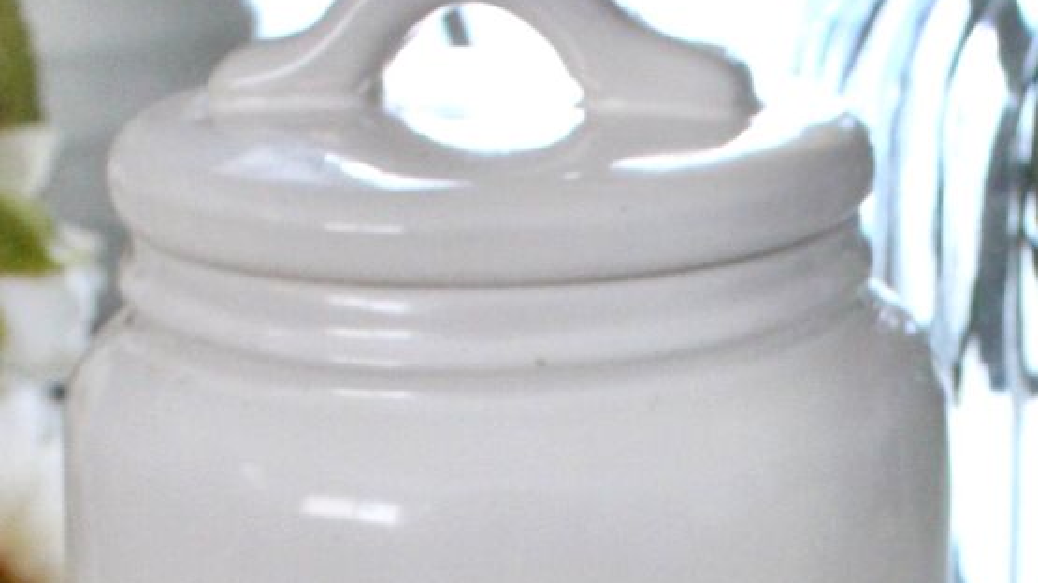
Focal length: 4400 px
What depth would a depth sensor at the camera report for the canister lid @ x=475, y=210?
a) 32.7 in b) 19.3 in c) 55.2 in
b
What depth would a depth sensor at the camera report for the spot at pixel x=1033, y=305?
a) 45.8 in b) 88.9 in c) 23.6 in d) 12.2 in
c
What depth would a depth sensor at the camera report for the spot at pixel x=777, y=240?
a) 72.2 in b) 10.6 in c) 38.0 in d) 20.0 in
d
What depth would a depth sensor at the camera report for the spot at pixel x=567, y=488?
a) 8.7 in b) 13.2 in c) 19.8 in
c
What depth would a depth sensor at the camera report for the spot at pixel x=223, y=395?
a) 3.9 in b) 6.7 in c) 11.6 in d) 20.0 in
d
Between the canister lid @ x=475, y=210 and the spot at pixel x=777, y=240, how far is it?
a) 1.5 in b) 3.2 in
a
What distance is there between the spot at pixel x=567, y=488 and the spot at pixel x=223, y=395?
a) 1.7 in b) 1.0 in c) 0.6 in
a
